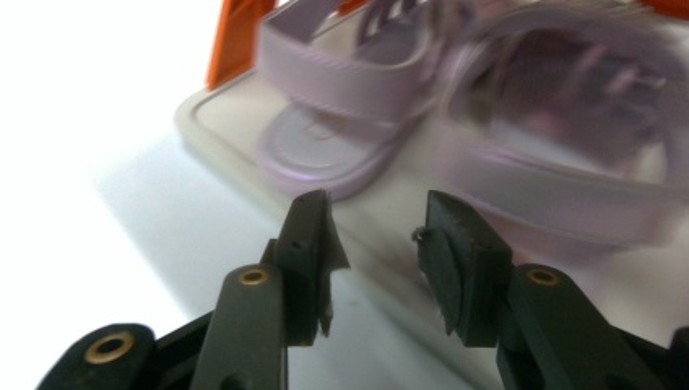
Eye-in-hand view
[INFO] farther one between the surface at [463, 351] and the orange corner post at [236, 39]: the orange corner post at [236, 39]
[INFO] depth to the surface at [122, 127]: 0.201 m
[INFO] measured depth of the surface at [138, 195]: 0.169 m
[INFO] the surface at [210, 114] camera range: 0.188 m
